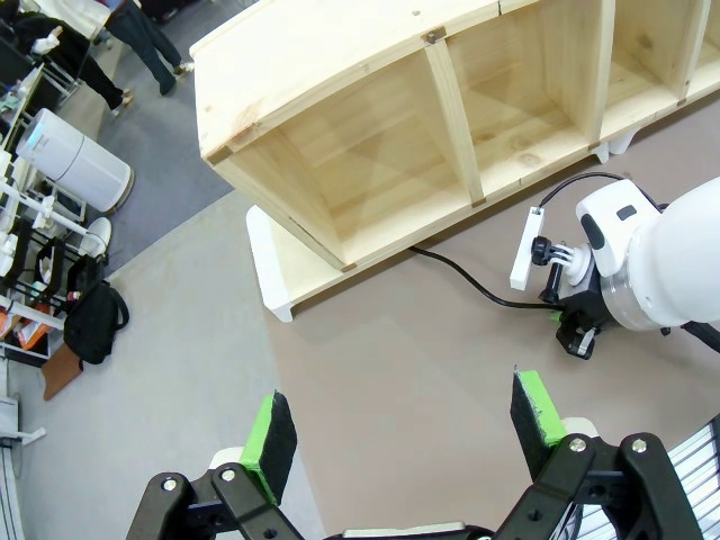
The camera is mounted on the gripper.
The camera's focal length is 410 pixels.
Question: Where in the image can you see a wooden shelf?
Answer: <371, 147>

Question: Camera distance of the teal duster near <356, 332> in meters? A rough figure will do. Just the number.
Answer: No teal duster visible

